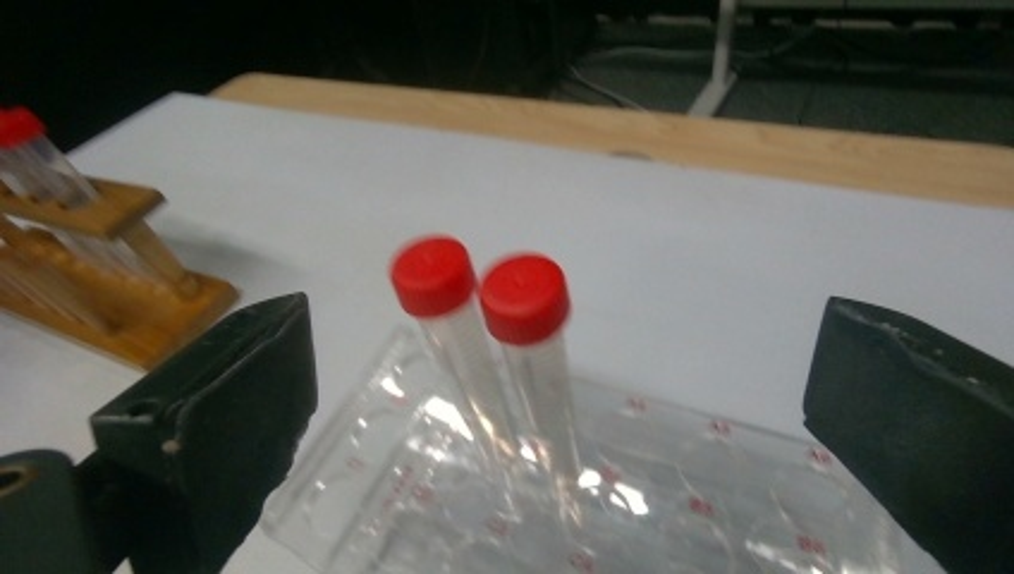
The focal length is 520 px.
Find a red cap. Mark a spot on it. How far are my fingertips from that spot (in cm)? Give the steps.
Where the fingertips would meet: at (547, 316), depth ≈ 11.2 cm
Red cap: at (522, 292), depth ≈ 11.7 cm
Forward = object depth − fingertip depth = 11.7 − 11.2 = 0.5 cm
Right of the fingertips ≈ -0.5 cm
Down from the fingertips ≈ -0.5 cm
Total distance = √(forward² + right² + down²) = √(0.5² + (-0.5)² + (-0.5)²) = 0.9 cm
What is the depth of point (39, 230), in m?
0.402
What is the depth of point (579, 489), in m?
0.145
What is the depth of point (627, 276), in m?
0.289
